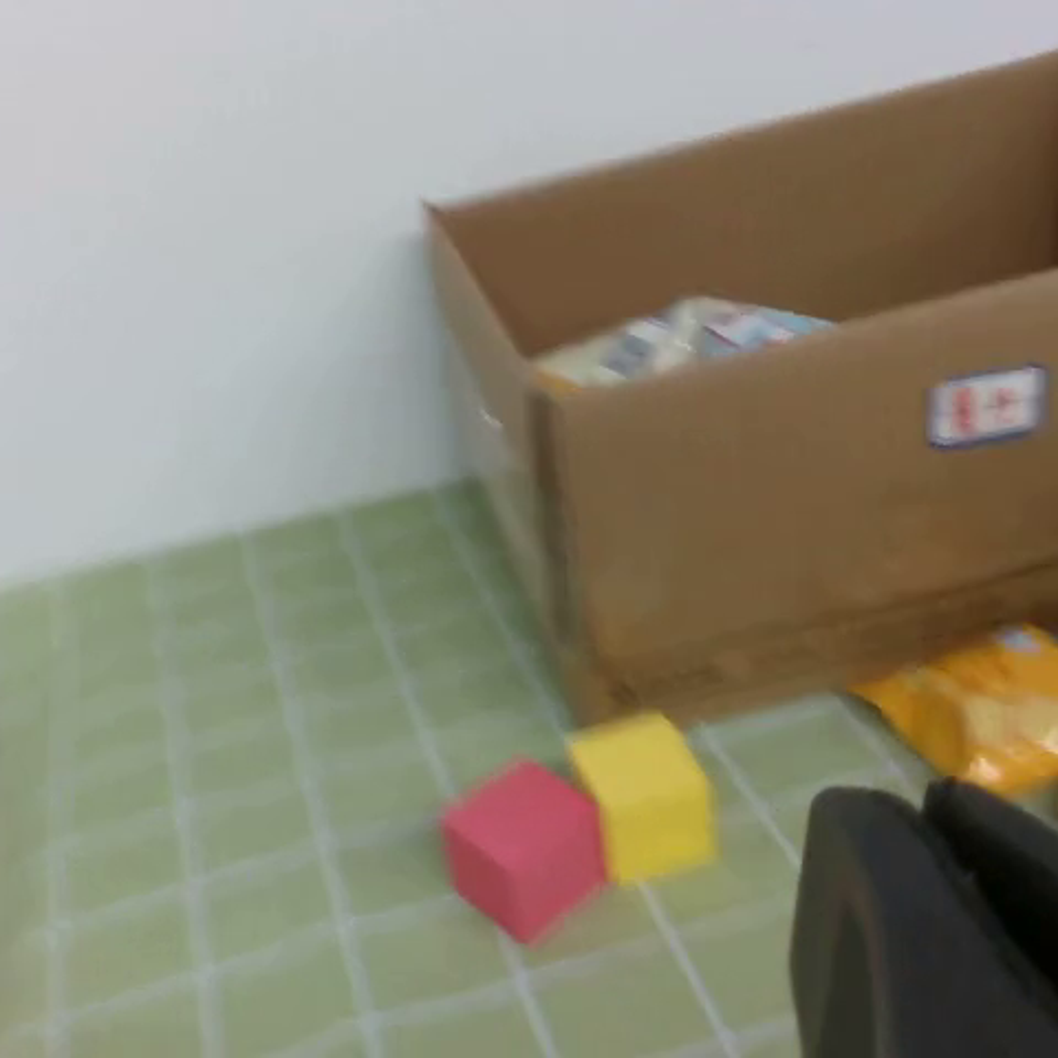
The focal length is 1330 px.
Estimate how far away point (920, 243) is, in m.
0.619
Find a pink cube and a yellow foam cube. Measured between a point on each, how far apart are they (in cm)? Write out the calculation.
Pink cube: pixel (523, 838), depth ~ 41.9 cm
Yellow foam cube: pixel (635, 765), depth ~ 43.8 cm
Gap across the image ~ 4.4 cm
Depth gap = 43.8 - 41.9 = 1.9 cm
Total distance = sqrt(gap across the image**2 + depth gap**2) = sqrt(4.4**2 + 1.9**2) = 4.8 cm
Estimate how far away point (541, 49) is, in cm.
58.0
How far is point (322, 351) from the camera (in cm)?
64.7
